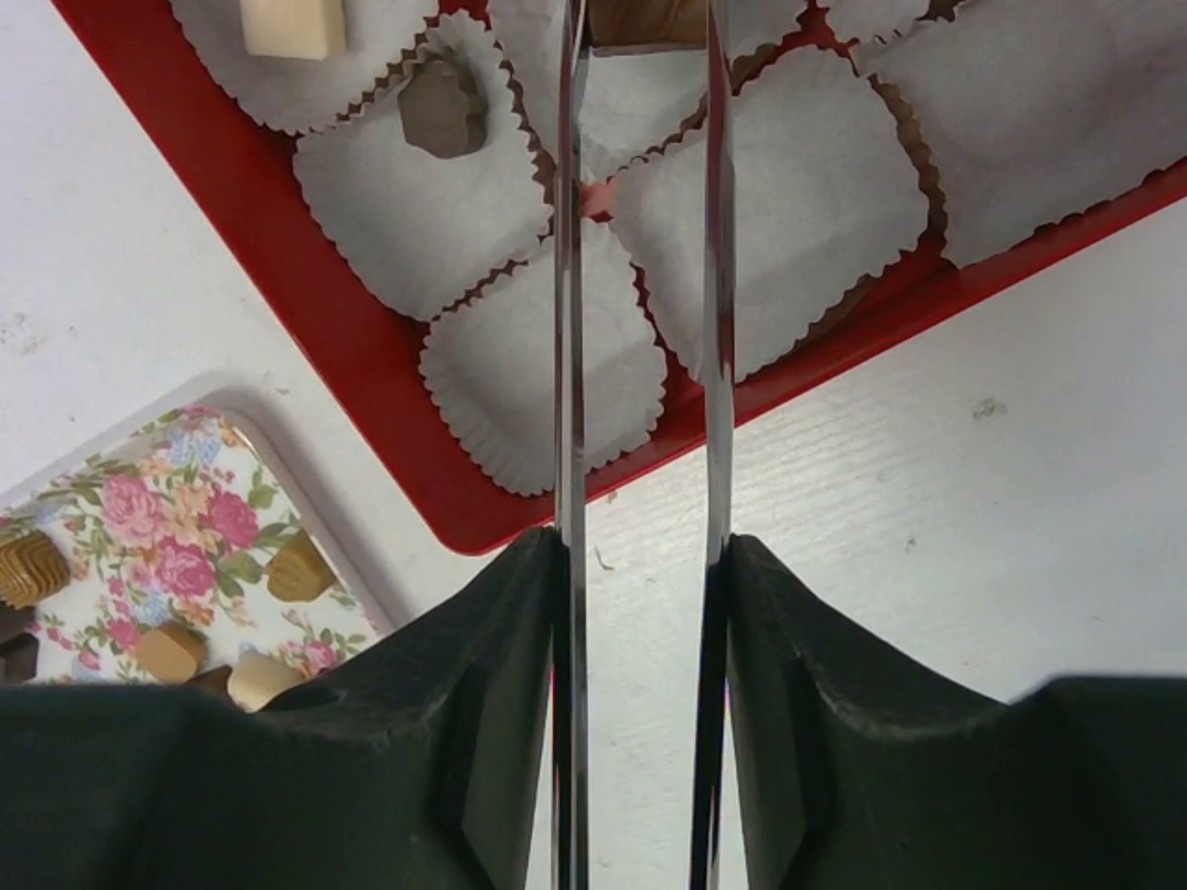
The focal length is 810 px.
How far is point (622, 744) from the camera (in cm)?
33.7
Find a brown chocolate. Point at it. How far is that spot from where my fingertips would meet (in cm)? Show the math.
Where the fingertips would meet: pixel (638, 542), depth ≈ 14.9 cm
Brown chocolate: pixel (438, 97), depth ≈ 23.7 cm
Ahead = object depth - fingertip depth = 23.7 - 14.9 = 8.8 cm
Right of the fingertips ≈ -6.1 cm
Down from the fingertips ≈ -12.1 cm
Straight-line distance = √(ahead² + right² + down²) = √(8.8² + (-6.1)² + (-12.1)²) = 16.2 cm
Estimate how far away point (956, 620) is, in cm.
28.5
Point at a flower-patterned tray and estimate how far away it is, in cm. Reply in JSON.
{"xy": [171, 514], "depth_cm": 33.5}
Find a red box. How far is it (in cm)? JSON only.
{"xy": [225, 156], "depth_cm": 23.2}
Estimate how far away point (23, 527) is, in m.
0.351
